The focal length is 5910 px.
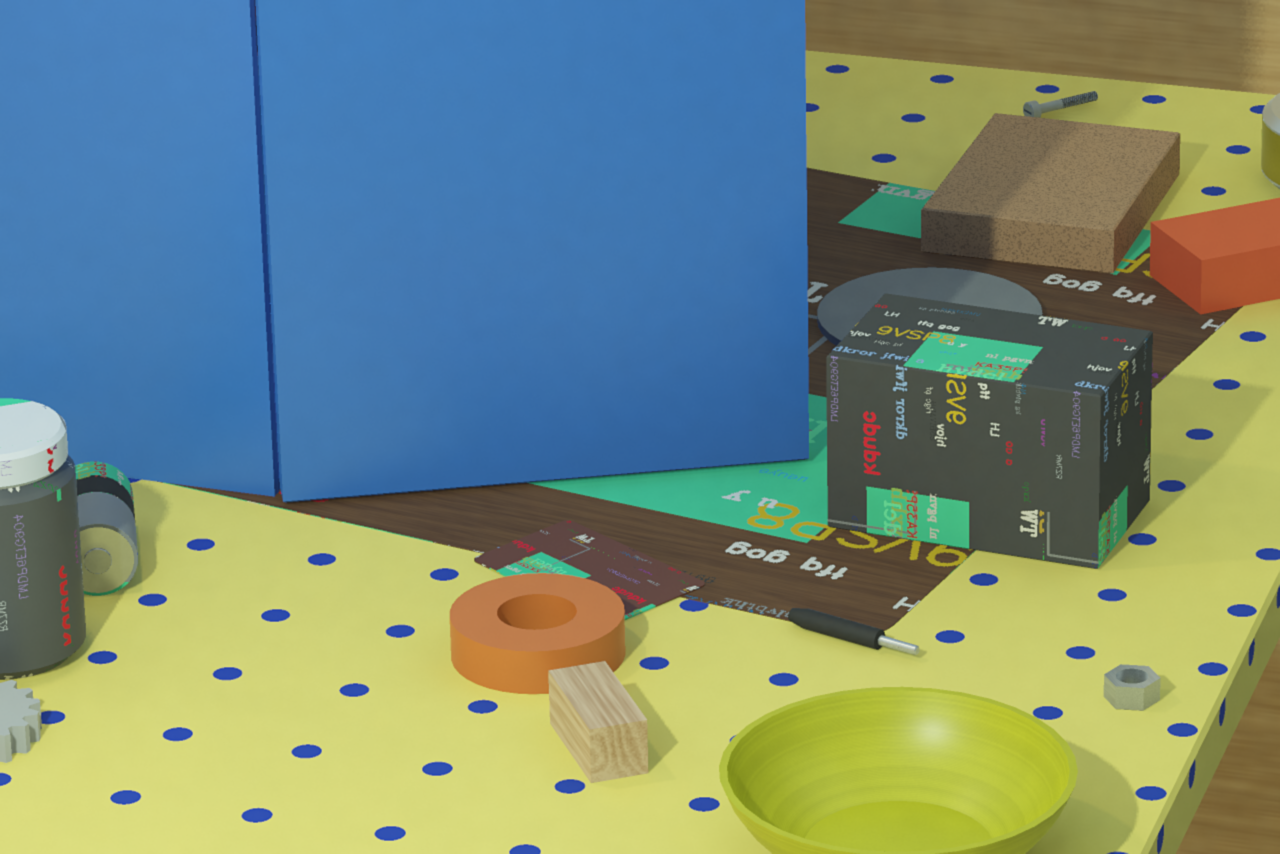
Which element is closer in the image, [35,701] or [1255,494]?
[35,701]

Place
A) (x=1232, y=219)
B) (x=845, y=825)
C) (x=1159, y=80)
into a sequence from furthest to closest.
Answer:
1. (x=1159, y=80)
2. (x=1232, y=219)
3. (x=845, y=825)

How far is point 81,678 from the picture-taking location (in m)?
2.354

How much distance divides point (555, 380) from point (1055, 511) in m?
0.223

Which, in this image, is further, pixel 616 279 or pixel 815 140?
pixel 815 140

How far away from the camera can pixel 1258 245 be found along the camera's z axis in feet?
8.732

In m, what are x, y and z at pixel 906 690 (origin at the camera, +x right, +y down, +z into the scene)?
(0.102, 0.100, 2.251)

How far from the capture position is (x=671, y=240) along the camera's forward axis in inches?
97.22

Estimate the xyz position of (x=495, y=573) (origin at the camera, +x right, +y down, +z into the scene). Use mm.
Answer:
(-60, 60, 2433)

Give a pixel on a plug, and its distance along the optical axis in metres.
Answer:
(847,630), 2.364 metres

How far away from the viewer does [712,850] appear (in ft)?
7.267

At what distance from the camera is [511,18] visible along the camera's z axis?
7.933 feet

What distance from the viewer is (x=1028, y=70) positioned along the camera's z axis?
10.221 ft

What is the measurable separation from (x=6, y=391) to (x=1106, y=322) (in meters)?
0.498

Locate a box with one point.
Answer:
[989, 430]

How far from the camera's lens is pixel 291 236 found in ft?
8.016

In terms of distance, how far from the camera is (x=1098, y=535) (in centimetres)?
241.7

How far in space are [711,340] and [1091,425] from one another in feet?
0.600

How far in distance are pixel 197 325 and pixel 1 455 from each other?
189mm
